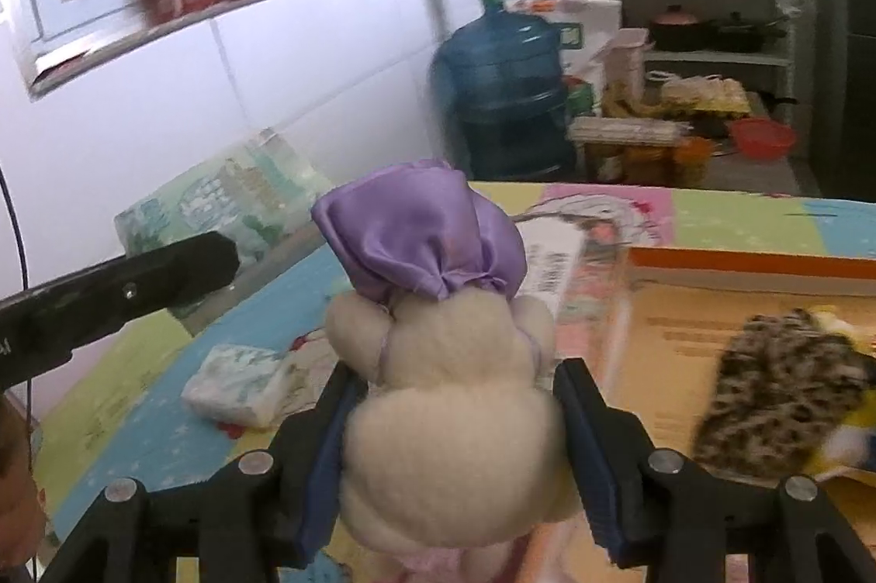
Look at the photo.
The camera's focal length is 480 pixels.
<question>Guess the length of the purple satin cap. Roughly is fine. Tell me briefly.</question>
<answer>It measures roughly 2 inches.</answer>
<question>Measure how far the leopard-print cloth @ [788, 381] and the purple satin cap @ [410, 227] are from each other. Roughly is fine. Tell me briefly.</question>
<answer>roughly 7 inches</answer>
<question>which one is more distant the leopard-print cloth or the purple satin cap
Tell me briefly.</question>
<answer>That would be the leopard-print cloth.</answer>
